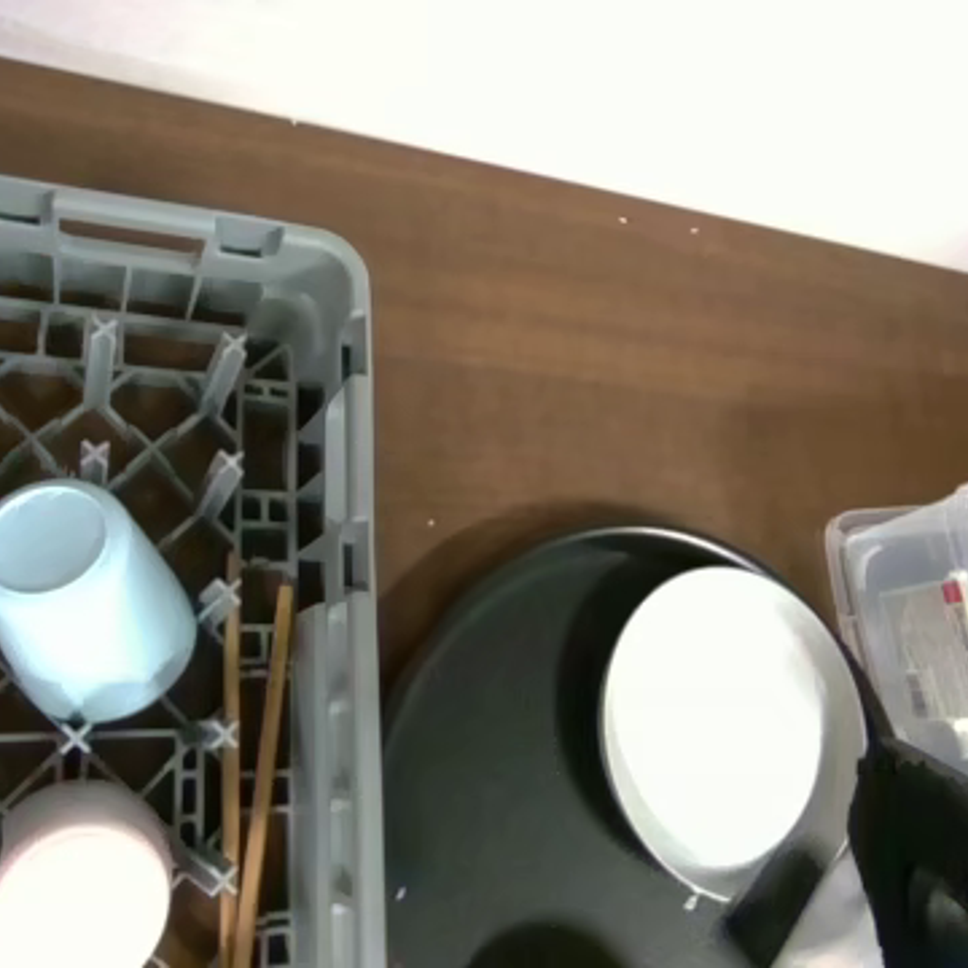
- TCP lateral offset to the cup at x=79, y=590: Left by 0.120m.
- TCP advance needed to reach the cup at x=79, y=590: 0.183m.
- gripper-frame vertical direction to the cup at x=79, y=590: Down.
